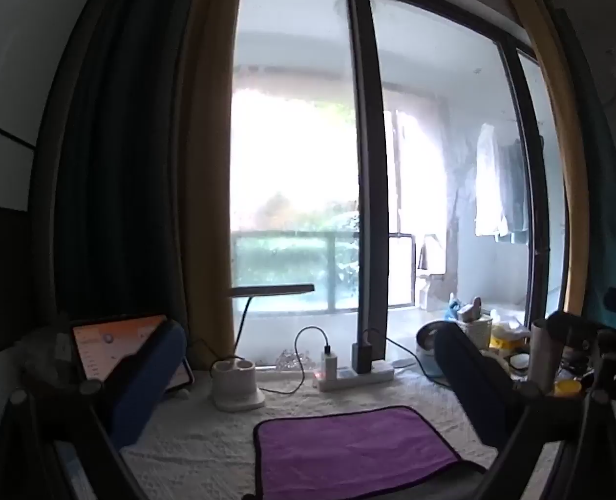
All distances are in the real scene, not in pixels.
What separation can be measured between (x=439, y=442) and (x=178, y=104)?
823 millimetres

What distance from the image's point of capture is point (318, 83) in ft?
2.704

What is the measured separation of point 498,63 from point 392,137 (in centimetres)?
87.4

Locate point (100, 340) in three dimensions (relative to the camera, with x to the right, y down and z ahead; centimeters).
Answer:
(-39.0, 17.4, 44.7)

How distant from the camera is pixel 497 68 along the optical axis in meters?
1.022

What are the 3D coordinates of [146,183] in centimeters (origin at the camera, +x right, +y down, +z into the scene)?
(-33.9, -13.8, 55.5)

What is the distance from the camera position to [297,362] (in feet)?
2.692

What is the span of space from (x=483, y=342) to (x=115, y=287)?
3.042ft

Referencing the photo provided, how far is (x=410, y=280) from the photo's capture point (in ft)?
2.995

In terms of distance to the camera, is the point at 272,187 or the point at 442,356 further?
the point at 272,187

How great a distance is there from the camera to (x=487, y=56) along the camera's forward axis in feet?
3.295

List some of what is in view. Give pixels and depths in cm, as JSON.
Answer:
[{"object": "white textured table cover", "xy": [192, 457], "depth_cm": 35.0}, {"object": "purple towel", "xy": [348, 452], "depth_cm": 38.5}]

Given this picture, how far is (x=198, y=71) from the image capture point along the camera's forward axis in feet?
1.894

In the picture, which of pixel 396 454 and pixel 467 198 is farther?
pixel 467 198

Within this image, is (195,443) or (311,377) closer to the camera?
(195,443)

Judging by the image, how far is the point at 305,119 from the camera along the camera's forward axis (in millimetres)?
817

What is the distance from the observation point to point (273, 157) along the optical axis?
0.798 meters

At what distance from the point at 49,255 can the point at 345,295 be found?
792 mm
